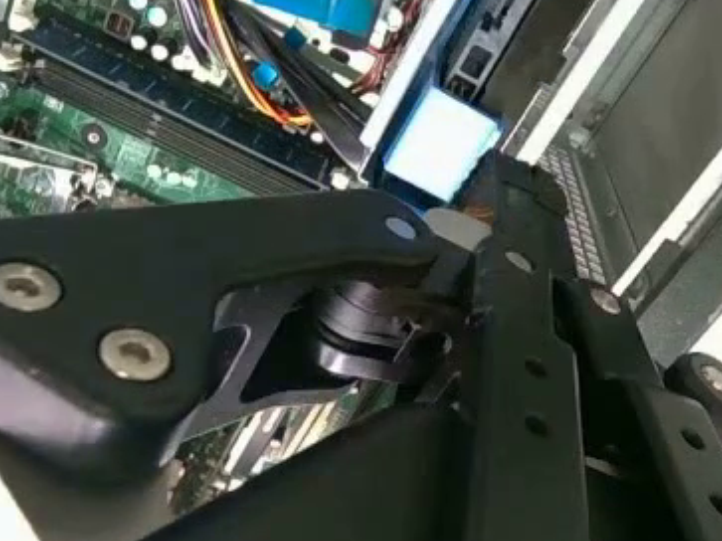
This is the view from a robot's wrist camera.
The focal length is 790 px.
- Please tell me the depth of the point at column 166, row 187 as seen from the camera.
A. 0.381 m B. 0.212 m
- A
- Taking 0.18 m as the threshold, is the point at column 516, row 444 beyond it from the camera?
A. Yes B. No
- B
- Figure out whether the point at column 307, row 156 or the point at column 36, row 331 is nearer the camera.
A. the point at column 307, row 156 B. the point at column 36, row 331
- B
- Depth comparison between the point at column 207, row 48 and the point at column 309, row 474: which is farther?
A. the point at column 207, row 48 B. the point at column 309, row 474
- A
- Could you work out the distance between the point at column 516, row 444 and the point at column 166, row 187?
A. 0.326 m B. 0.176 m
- A
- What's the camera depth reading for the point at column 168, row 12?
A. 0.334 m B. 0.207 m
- A
